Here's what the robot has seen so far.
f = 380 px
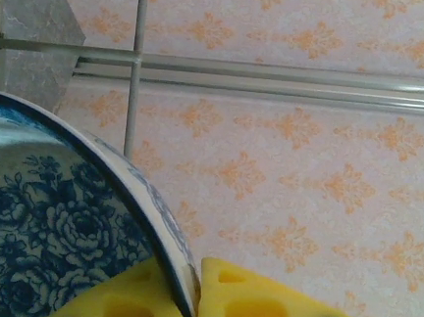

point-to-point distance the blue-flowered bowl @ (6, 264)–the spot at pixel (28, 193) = 0.027 metres
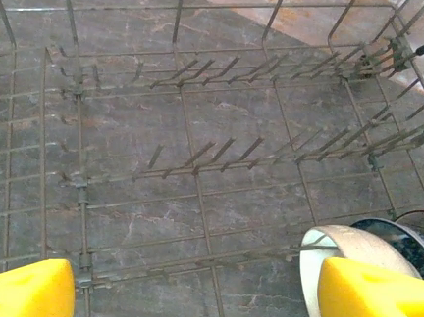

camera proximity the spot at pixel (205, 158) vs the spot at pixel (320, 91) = the spot at pixel (205, 158)
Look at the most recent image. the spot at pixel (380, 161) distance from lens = 0.469 metres
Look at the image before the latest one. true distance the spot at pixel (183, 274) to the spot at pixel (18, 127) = 0.062 metres
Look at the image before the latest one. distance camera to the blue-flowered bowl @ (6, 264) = 0.126 metres
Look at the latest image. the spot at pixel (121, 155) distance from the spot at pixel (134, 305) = 0.151 metres
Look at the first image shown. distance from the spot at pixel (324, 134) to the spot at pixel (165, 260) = 0.435 metres
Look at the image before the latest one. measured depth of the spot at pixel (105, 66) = 0.501 metres
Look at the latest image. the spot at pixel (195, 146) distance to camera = 0.431 metres
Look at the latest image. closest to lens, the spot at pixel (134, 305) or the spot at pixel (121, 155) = the spot at pixel (134, 305)
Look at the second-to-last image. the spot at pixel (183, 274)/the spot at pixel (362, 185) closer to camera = the spot at pixel (183, 274)
